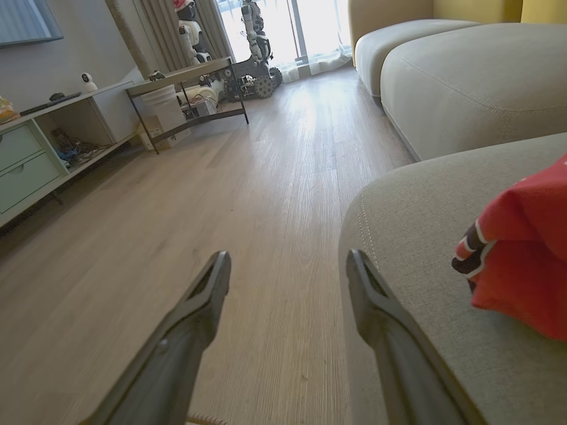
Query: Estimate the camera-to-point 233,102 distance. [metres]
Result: About 3.13 m.
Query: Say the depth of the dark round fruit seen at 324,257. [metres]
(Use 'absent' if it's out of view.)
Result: absent
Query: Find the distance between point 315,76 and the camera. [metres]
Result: About 3.20 m.
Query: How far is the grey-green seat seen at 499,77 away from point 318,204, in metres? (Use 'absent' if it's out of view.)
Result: About 0.59 m.
